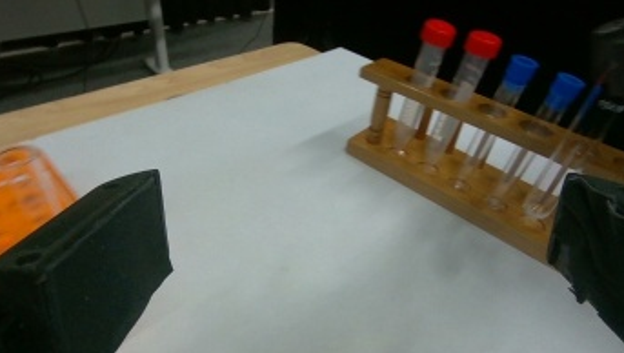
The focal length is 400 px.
1. Work out which of the surface at (x=11, y=19) and the surface at (x=388, y=121) is closer to the camera. Format: JSON
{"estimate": "surface at (x=388, y=121)"}
2. Figure out whether the surface at (x=168, y=68) or the surface at (x=264, y=28) is nearer the camera. Format: JSON
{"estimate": "surface at (x=168, y=68)"}
3. the camera and the surface at (x=537, y=342) more than 0.13 m apart? Format: JSON
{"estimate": true}
